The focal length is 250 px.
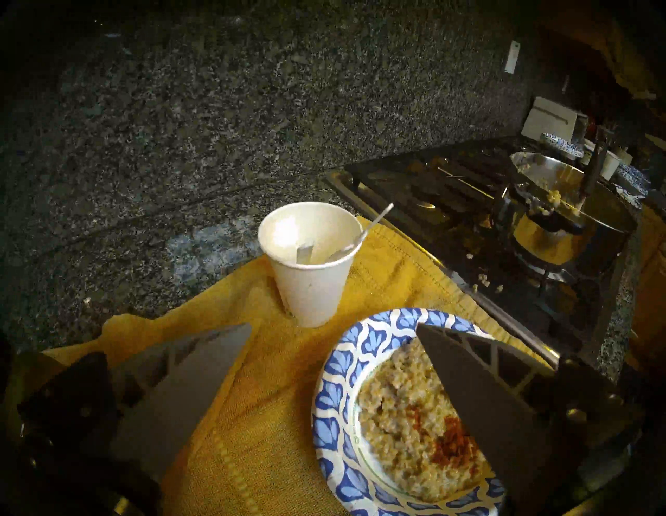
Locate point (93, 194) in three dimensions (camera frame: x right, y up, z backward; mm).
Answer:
(-367, 99, -325)

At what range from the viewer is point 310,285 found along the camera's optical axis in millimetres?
203

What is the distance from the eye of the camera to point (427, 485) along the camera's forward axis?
14.8 centimetres

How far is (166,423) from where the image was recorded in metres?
0.060

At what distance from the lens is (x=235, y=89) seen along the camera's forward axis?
0.361 meters

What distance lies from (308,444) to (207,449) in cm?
8.1

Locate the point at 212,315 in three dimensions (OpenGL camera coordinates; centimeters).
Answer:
(-12.9, -6.1, -26.4)

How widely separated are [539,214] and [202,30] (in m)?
0.471

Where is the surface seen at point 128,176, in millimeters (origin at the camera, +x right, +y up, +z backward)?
(-315, 127, -345)

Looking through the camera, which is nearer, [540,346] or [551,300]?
[540,346]

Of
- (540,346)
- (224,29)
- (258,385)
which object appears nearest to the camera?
(258,385)

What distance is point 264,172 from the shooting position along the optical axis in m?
0.480

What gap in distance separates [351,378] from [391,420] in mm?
45

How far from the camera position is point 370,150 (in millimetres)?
597

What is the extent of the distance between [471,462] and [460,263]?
0.239 metres

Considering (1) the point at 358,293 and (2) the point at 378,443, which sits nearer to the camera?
(2) the point at 378,443

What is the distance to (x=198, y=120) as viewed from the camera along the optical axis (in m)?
0.359

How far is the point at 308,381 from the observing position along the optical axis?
0.222m

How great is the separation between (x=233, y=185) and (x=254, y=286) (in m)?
0.265

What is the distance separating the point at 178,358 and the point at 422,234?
35.6cm

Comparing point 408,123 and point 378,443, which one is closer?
point 378,443

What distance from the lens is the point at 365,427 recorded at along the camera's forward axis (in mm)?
192

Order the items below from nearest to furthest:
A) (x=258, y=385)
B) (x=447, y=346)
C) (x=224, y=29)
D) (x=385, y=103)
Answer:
(x=447, y=346) < (x=258, y=385) < (x=224, y=29) < (x=385, y=103)
